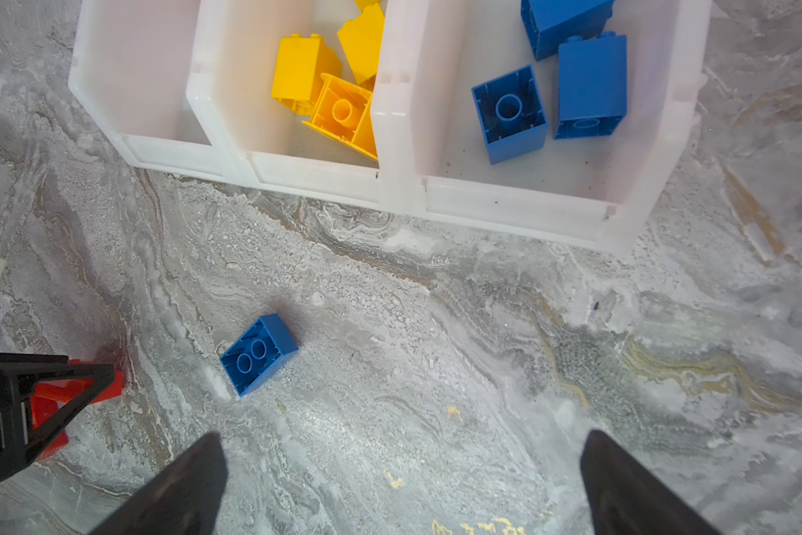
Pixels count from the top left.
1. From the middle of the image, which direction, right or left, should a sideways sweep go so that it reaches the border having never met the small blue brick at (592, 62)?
Left.
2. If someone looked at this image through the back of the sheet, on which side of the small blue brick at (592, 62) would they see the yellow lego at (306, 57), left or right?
Right.
